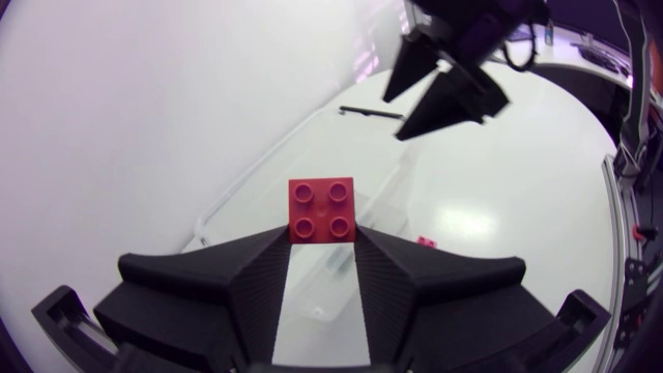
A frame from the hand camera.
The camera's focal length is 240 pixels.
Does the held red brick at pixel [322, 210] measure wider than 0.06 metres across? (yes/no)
No.
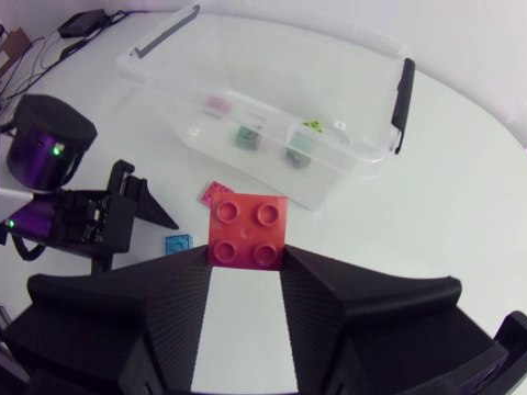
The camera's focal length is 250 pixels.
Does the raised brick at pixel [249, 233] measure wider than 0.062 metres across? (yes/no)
No.
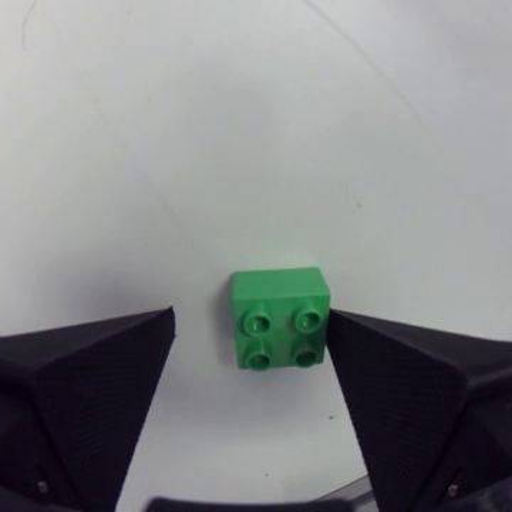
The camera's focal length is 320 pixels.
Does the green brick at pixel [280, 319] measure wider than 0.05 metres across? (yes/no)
No.
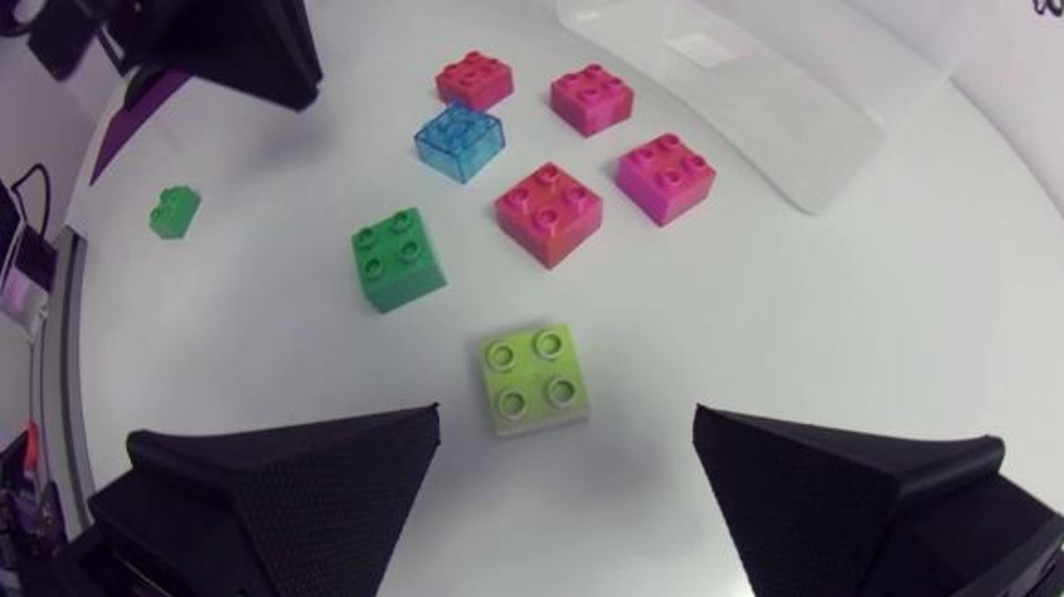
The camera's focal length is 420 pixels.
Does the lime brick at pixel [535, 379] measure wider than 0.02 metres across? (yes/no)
Yes.
